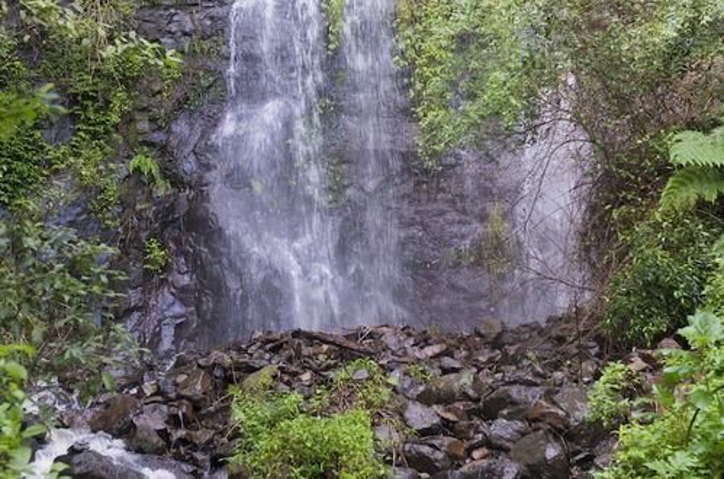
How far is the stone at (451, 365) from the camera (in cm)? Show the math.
Edge pixels: (439, 364), (462, 364)
Actual size ≈ 24.6 cm
Size in pixels = 462 − 439 = 23 px
Focal length ≈ 640 px
Depth = focal length × actual size / size in pixels = 640 × 24.6 / 23 = 684.5 cm
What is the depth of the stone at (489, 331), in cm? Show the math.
Edge pixels: (475, 328), (504, 328)
Actual size ≈ 37.2 cm
Size in pixels = 504 − 475 = 29 px
Depth = focal length × actual size / size in pixels = 640 × 37.2 / 29 = 821.0 cm
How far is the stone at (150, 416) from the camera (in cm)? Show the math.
Edge pixels: (133, 420), (168, 419)
Actual size ≈ 32.0 cm
Size in pixels = √((168 − 133)² + (420 − 419)²) = 35 px
Depth = focal length × actual size / size in pixels = 640 × 32.0 / 35 = 585.1 cm
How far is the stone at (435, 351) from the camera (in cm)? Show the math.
Edge pixels: (422, 353), (447, 346)
Actual size ≈ 28.5 cm
Size in pixels = √((447 − 422)² + (353 − 346)²) = 26 px
Depth = focal length × actual size / size in pixels = 640 × 28.5 / 26 = 701.5 cm
